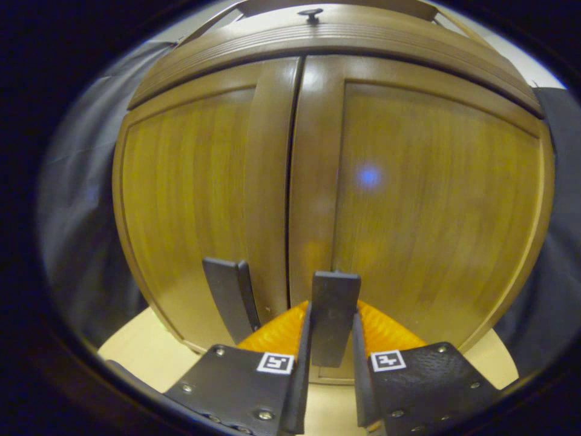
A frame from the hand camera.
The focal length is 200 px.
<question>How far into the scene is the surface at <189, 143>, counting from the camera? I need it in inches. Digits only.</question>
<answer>5.7</answer>
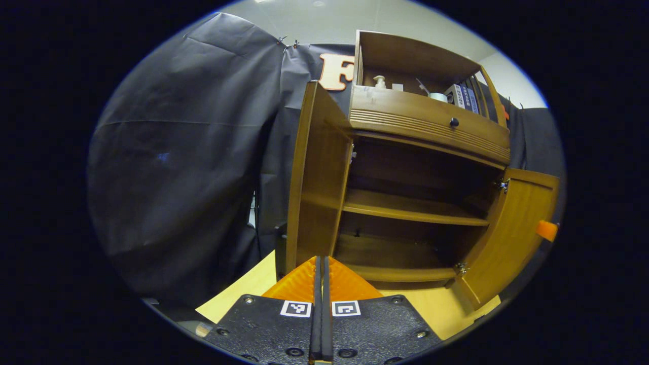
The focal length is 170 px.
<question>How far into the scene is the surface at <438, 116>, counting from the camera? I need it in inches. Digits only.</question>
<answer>4.2</answer>
